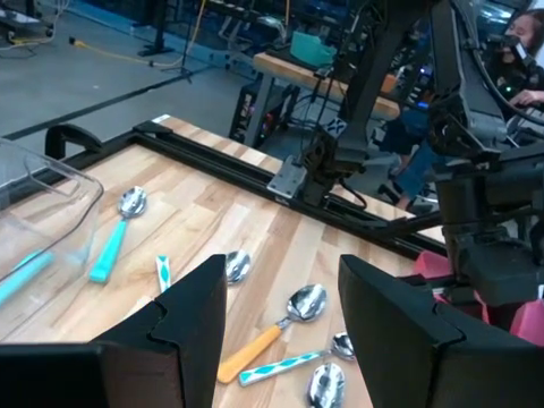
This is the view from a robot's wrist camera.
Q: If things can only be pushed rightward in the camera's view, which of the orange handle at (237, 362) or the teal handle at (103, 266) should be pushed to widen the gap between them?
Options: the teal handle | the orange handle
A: the orange handle
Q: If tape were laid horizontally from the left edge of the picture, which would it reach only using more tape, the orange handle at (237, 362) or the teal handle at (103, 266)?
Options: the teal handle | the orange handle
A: the orange handle
